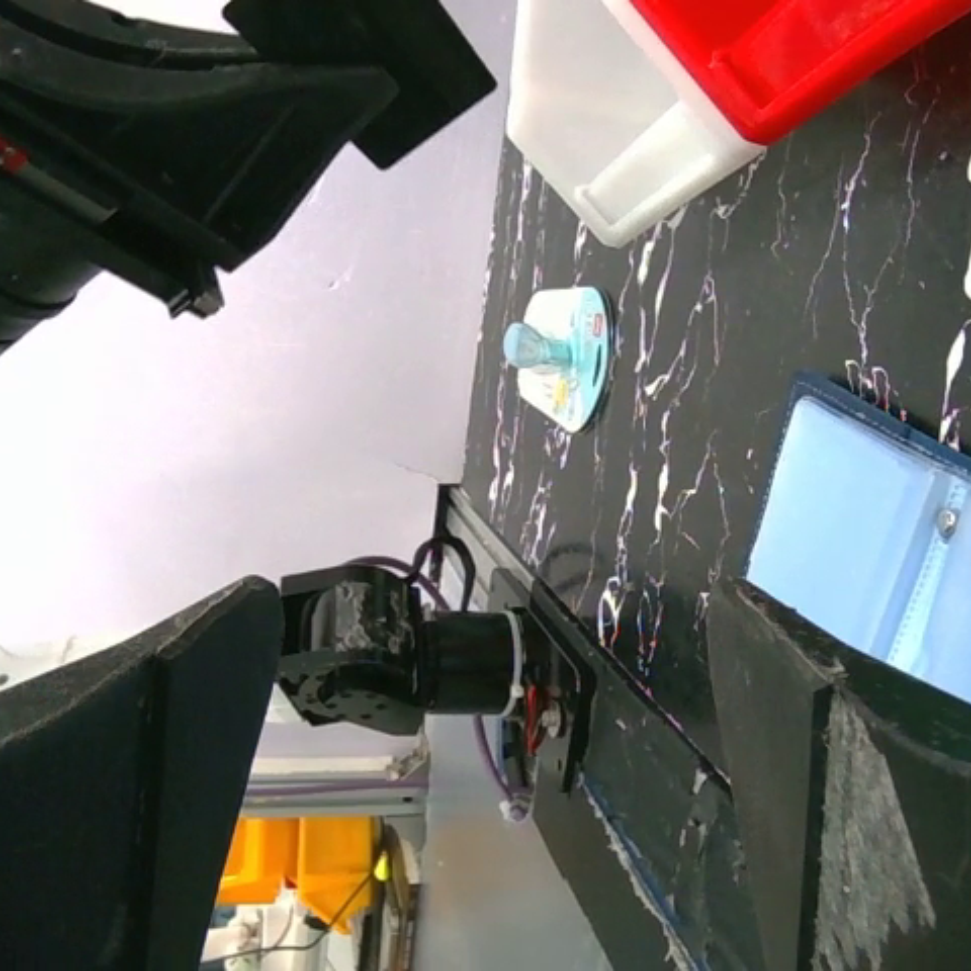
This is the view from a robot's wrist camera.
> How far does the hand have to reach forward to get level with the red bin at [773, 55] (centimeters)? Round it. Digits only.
16
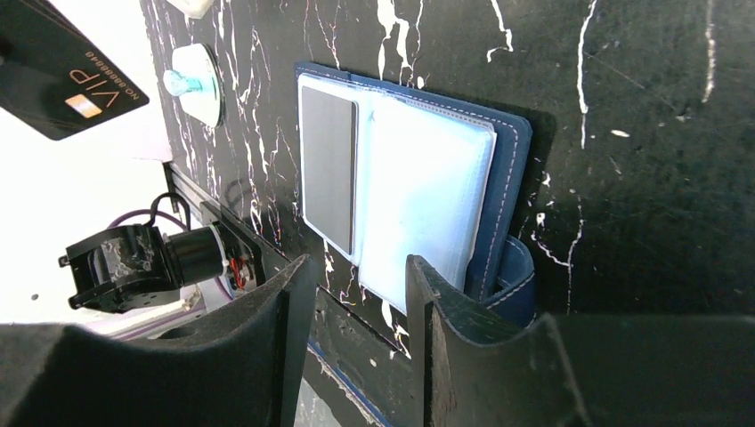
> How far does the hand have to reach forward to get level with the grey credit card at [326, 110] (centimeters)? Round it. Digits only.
9
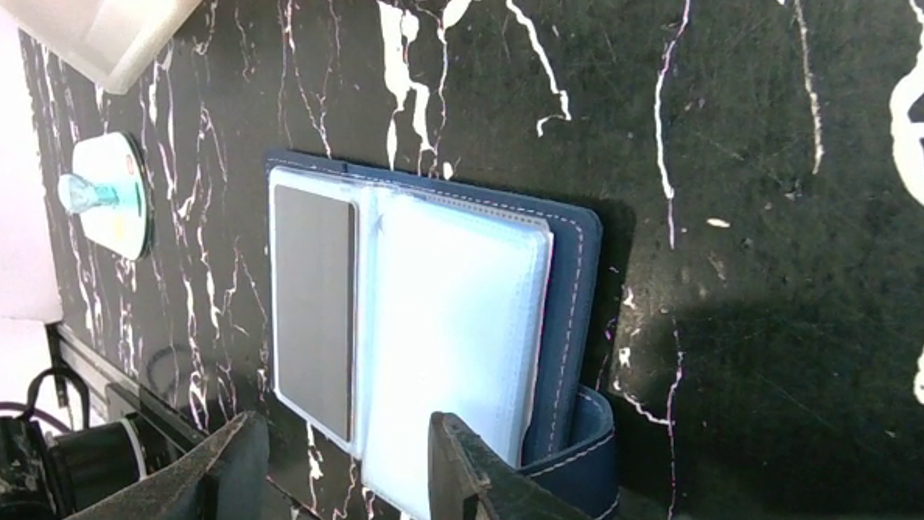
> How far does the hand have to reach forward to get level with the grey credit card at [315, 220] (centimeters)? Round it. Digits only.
10
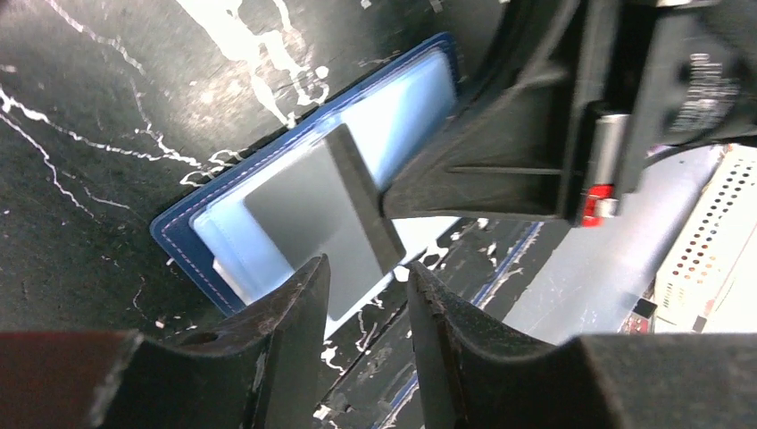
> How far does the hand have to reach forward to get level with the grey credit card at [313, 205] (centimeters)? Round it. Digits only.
3
